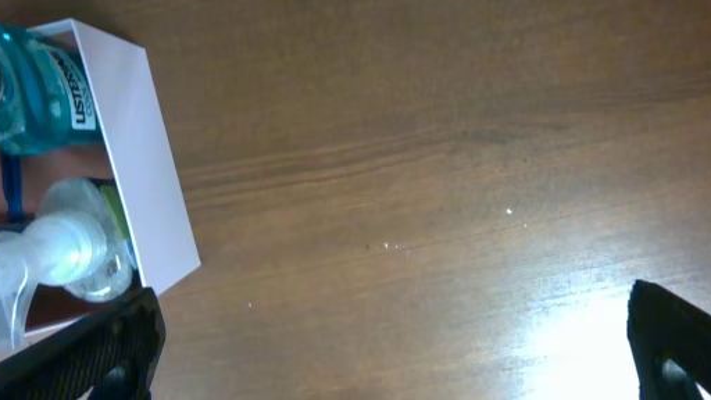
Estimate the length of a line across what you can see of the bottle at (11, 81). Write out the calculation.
Physical size ≈ 7.4 cm
Endpoints: (0, 23), (26, 153)
Apparent size = √((26 − 0)² + (153 − 23)²) = 133 px
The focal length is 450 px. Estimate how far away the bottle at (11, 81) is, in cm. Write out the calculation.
Depth = focal length × physical size ÷ apparent size = 450 × 7.4 ÷ 133 = 25.0 cm
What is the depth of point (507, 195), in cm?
38.7
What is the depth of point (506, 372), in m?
0.389
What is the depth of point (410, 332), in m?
0.387
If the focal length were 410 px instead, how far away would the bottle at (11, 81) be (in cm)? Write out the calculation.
Depth = focal length × physical size ÷ apparent size = 410 × 7.4 ÷ 133 = 22.8 cm
